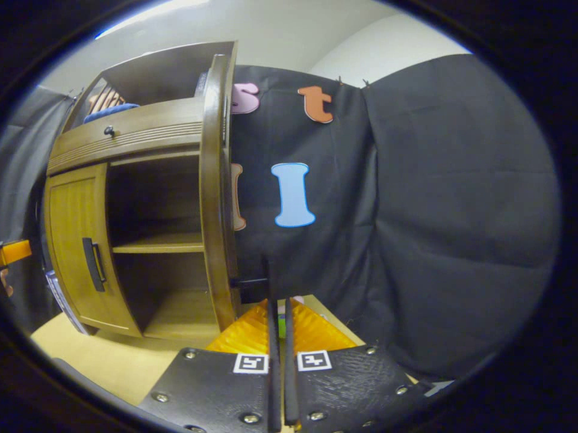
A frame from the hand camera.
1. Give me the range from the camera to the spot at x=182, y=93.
61.0 cm
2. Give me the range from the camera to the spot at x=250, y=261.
74.5 cm
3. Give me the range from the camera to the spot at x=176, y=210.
61.2 cm
